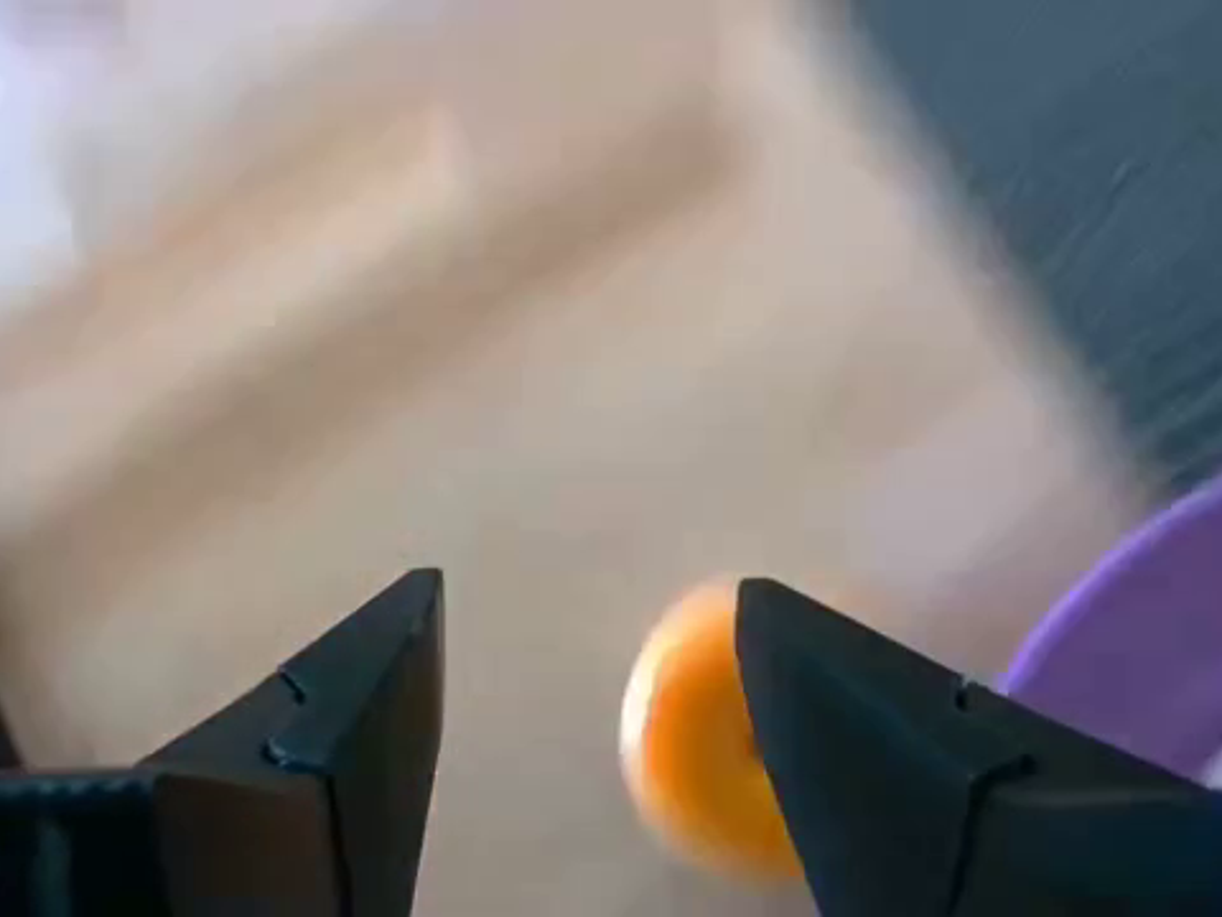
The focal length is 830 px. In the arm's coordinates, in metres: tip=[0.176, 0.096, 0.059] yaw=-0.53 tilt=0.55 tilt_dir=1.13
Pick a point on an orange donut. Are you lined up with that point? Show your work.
Orange donut: at (670, 727)
Going straight down, the gripper lands at: (592, 618)
Error right in the image ≈ 0.017 m
Error up in the image ≈ -0.023 m
Image right, in the arm's axes = (cos(yaw), sin(yaw)) = (cos(-0.53), sin(-0.53)) = (0.863, -0.506)
Image up, in the arm's axes = (-sin(yaw), cos(yaw)) = (0.506, 0.863)
Move = error right × image right + error up × image up = 0.017 × (0.863, -0.506) + (-0.023) × (0.506, 0.863) = (0.003, -0.028) m
Target = tip + move = (0.176, 0.096) + (0.003, -0.028) = (0.179, 0.068) m
Length of the move = √(0.003² + (-0.028)²) = 0.028 m
Lined up (within 0.02 m)? 0.028 ≥ 0.02, so no
